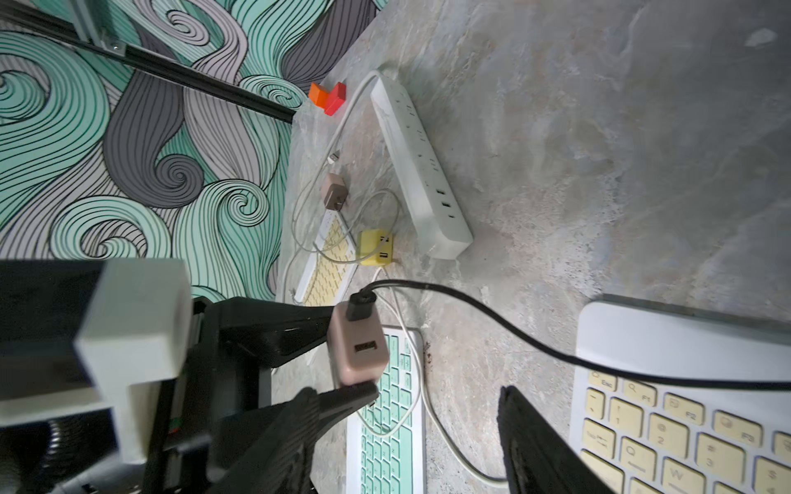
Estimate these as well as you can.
the white power strip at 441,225 forward separation from the jaw tips along the gripper's pointing direction: 0.145 metres
the yellow USB cube depth: 0.328 metres
in-plane offset from the tool axis to the white power strip: right 0.029 metres, up 0.000 metres
distance, fingertips to the pink plug adapter at 355,335: 0.079 metres
the yellow USB cube offset from gripper (L/R): left 0.038 metres
